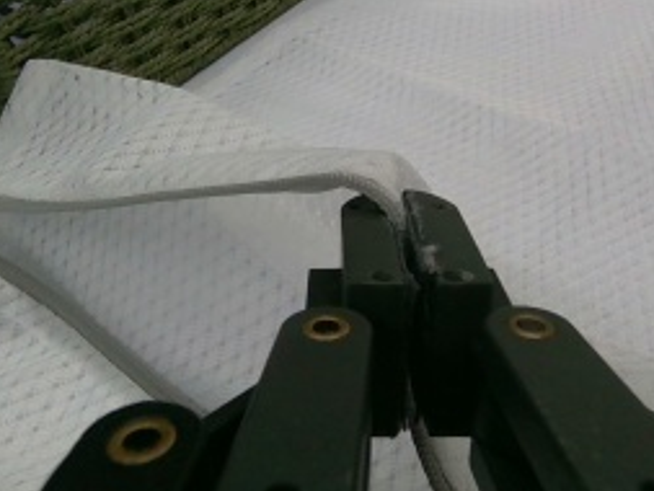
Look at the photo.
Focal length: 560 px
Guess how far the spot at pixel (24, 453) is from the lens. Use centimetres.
17.1 centimetres.

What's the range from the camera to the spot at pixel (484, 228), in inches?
8.1 inches.

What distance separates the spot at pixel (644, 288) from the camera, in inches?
7.1 inches.

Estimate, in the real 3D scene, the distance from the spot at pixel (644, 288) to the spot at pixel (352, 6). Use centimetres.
24.4 centimetres.

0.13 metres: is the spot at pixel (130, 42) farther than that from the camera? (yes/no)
Yes.

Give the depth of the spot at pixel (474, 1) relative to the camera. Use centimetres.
32.3 centimetres.

